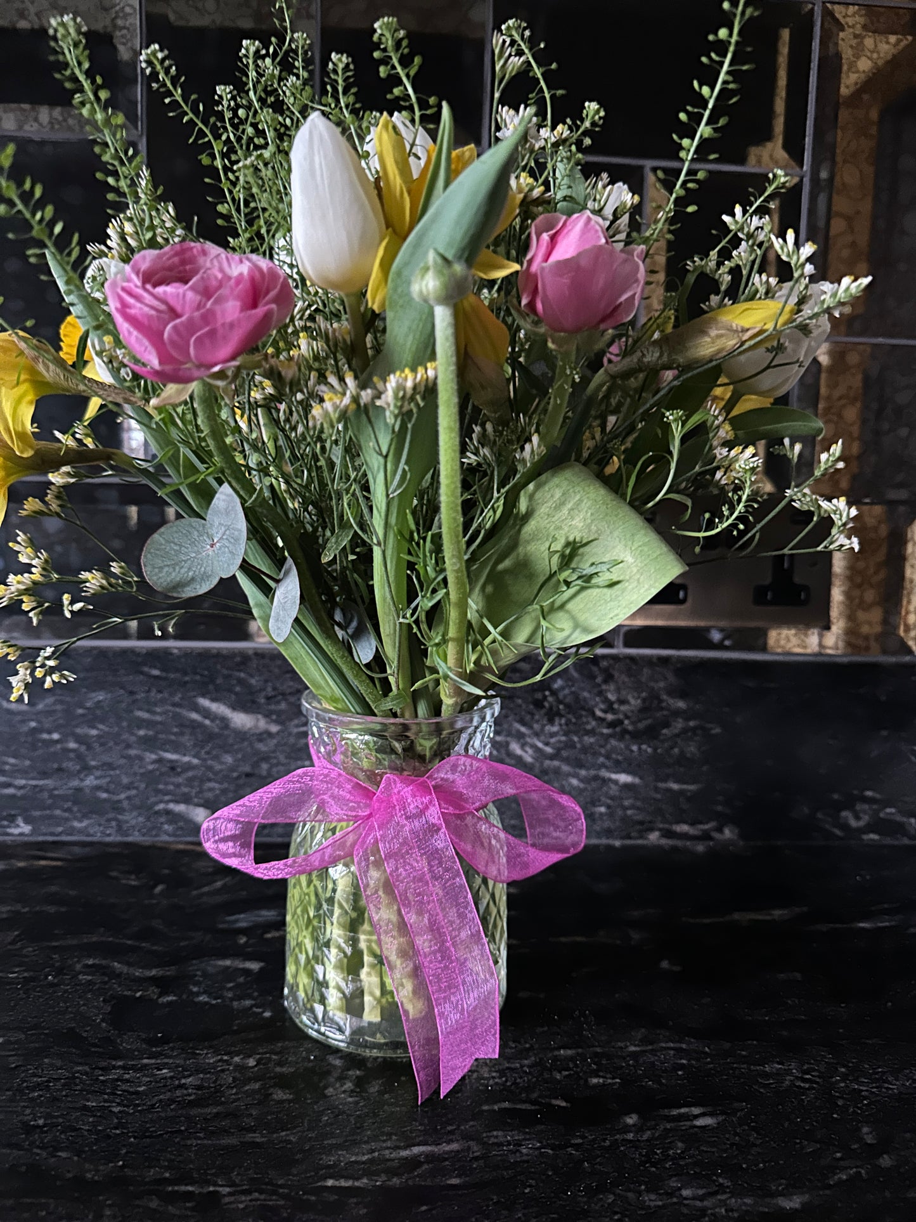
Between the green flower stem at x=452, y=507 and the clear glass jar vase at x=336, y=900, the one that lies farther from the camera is the clear glass jar vase.
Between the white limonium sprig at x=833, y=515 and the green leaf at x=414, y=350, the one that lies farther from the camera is the white limonium sprig.
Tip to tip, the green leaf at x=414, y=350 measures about 17.9cm.
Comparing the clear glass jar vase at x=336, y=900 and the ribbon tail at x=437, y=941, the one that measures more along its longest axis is the clear glass jar vase.
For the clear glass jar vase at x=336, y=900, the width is 8.7cm.
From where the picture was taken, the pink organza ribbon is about 50.7cm away.
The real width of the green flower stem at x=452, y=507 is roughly 0.6cm.
